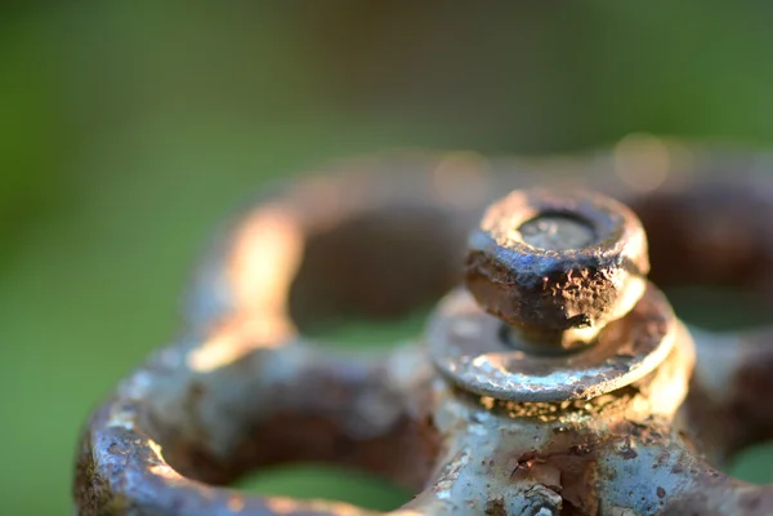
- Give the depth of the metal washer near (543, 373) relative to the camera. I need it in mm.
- It's 117mm away.
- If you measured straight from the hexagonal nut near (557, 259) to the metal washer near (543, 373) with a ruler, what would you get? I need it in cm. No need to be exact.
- The distance is about 1cm.
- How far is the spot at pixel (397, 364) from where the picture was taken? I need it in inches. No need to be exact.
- It's about 5in away.
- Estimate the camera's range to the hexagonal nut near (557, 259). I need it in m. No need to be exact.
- Looks like 0.11m.
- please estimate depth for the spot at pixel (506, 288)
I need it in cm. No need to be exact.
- Depth: 12cm.
